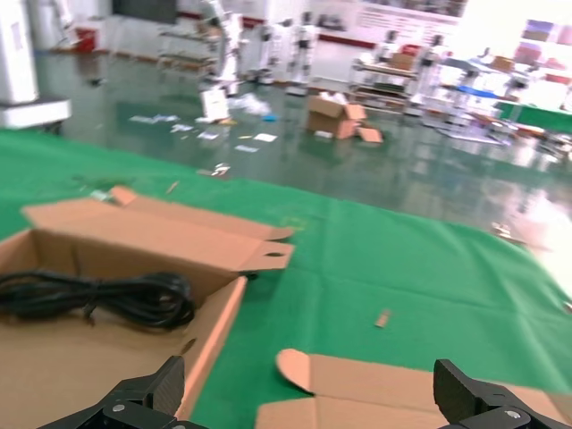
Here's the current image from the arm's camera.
What depth does the camera see the surface at (157,90) at (meters)? Round it. Answer in JSON. Answer: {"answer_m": 4.6}
What's farther from the viewpoint: the surface at (410,388) or the surface at (374,199)? Answer in JSON. Answer: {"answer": "surface at (374,199)"}
farther from camera: the surface at (86,397) or the surface at (527,223)? Answer in JSON. Answer: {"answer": "surface at (527,223)"}
Which has the lower depth value, the surface at (124,83) or the surface at (340,415)? Answer in JSON. Answer: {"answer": "surface at (340,415)"}
The surface at (527,223) to the surface at (124,83), how far (meters)? Round it. Answer in JSON. Answer: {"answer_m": 4.9}
